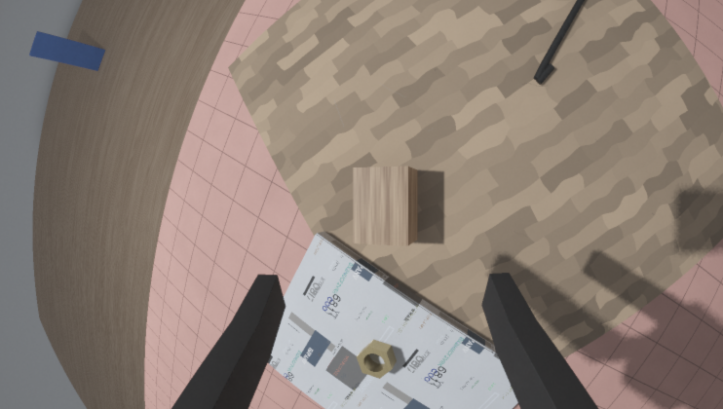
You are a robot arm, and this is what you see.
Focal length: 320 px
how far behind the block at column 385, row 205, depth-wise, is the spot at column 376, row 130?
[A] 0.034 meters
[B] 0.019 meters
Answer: [A]
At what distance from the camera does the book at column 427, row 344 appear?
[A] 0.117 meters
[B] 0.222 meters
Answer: [B]
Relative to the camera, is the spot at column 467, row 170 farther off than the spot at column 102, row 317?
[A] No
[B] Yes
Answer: [A]
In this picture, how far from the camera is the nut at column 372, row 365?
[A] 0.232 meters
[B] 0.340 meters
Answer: [A]
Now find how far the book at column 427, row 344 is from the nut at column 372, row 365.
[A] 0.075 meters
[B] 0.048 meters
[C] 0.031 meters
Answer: [B]
